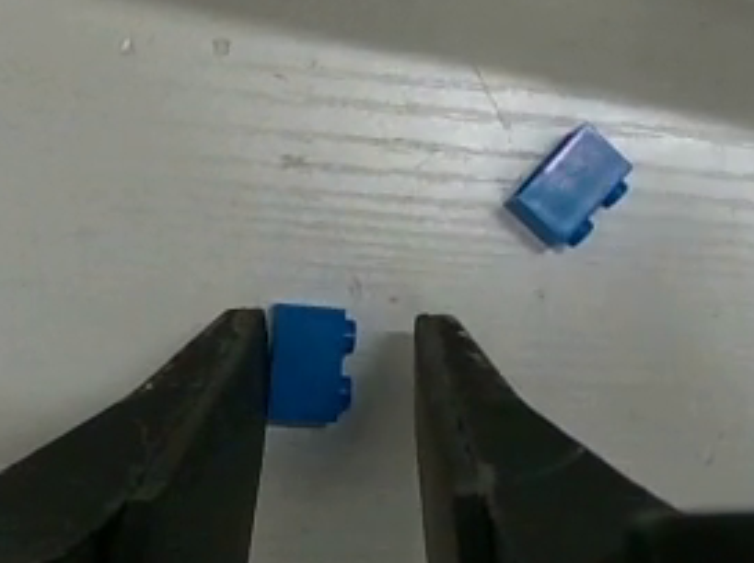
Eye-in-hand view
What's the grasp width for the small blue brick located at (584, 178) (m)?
0.011m
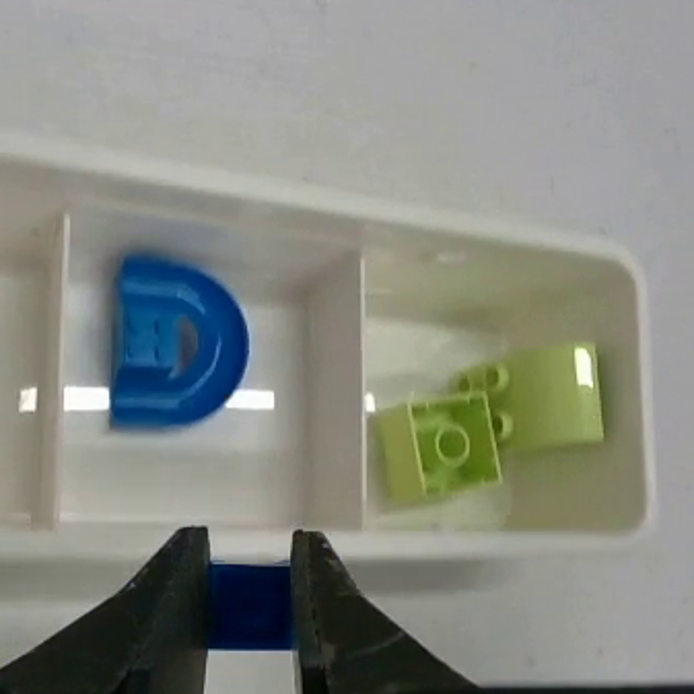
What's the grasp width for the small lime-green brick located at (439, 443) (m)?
0.037m
